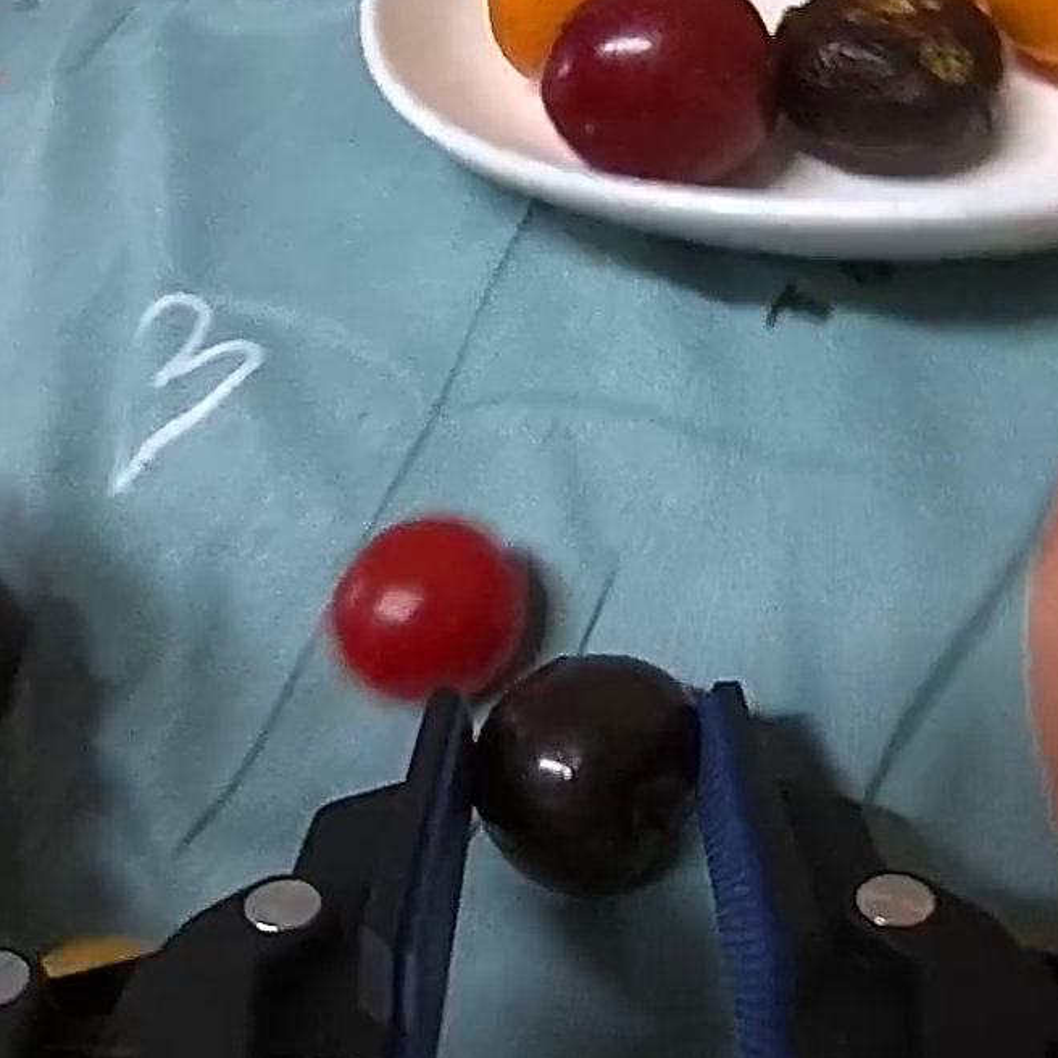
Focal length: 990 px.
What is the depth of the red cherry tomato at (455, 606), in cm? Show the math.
Actual size ≈ 3.2 cm
Endpoints: (325, 617), (536, 600)
Apparent size = sqrt((536 - 325)^2 + (617 - 600)^2) = 212 px
Depth = focal length * actual size / apparent size = 990 * 3.2 / 212 = 14.9 cm
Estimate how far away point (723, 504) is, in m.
0.152
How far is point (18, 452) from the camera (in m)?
0.222
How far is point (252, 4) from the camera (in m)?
0.304
